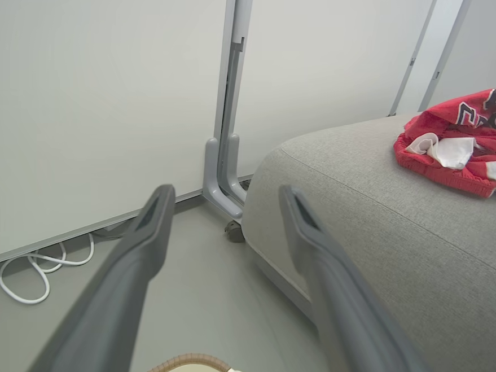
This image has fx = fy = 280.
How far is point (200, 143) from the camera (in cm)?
76.1
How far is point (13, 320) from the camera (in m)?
0.514
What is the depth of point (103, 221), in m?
0.674
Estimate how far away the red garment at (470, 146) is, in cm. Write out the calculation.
Real span ≈ 14.0 cm
Opposite edges: (458, 98), (484, 197)
Span in pixels = √((484 − 458)² + (197 − 98)²) = 102 px
Depth = focal length × real span ÷ span in pixels = 280 × 14.0 ÷ 102 = 38.4 cm
